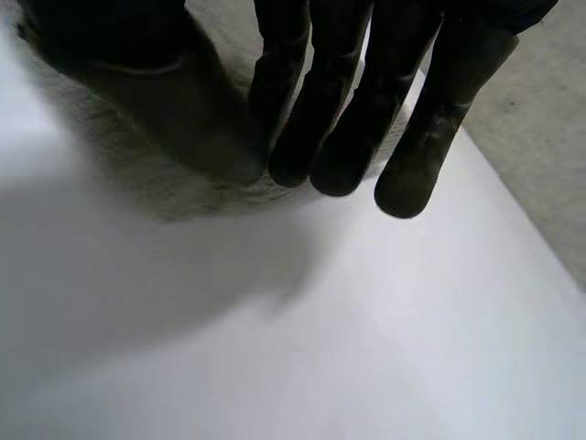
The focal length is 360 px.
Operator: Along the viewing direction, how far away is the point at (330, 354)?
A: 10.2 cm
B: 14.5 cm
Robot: B
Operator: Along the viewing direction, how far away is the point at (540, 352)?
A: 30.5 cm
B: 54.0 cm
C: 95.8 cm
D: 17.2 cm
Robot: A
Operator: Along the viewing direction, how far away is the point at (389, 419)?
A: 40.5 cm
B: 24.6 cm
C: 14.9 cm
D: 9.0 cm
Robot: C
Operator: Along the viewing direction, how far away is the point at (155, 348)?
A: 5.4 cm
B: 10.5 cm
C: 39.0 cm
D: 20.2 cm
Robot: B
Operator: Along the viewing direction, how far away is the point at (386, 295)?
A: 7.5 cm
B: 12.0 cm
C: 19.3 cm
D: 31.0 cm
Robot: C
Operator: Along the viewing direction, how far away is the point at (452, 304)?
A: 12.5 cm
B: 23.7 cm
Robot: B
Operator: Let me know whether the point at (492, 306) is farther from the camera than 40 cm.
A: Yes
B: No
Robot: B
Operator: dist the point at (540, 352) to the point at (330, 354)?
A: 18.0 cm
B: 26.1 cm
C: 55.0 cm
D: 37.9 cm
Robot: B
